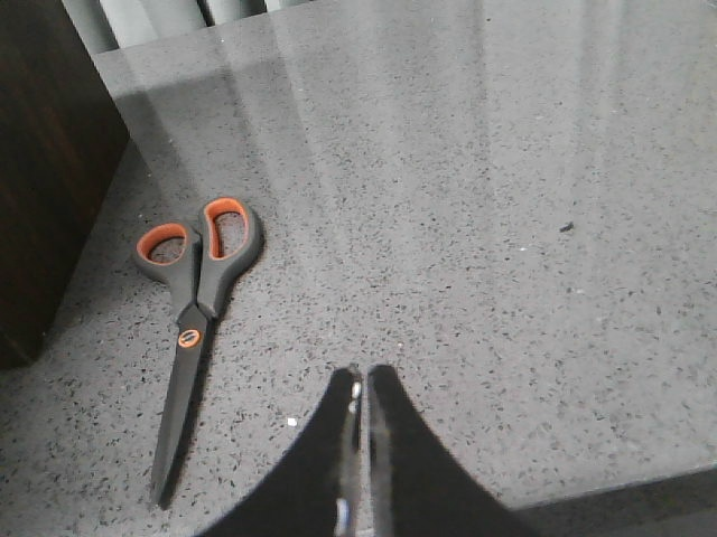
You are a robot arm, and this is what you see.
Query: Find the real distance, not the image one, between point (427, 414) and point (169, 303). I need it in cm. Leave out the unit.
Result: 16.2
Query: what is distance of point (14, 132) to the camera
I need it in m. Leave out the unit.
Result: 0.313
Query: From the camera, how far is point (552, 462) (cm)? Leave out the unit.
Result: 20.2
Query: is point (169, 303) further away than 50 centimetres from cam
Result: No
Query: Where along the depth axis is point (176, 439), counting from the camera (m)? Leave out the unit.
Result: 0.234
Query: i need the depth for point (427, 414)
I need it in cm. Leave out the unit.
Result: 22.6
